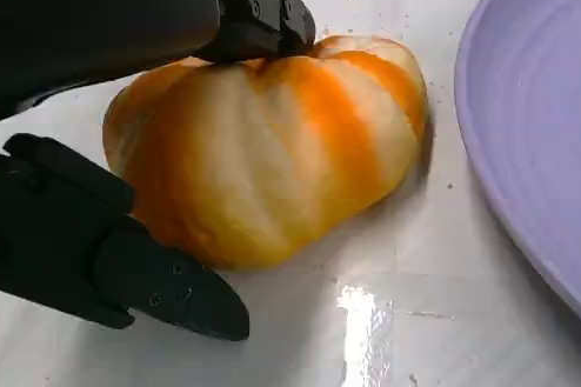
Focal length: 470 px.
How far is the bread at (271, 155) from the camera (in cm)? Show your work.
Physical size: about 5.7 cm
Opposite edges: (255, 59), (288, 258)
Apparent size = sqrt((288 - 255)^2 + (258 - 59)^2) = 202 px
Depth = focal length * physical size / apparent size = 470 * 5.7 / 202 = 13.3 cm
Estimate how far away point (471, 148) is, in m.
0.12
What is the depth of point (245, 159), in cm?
12.1
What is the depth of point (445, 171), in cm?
14.5
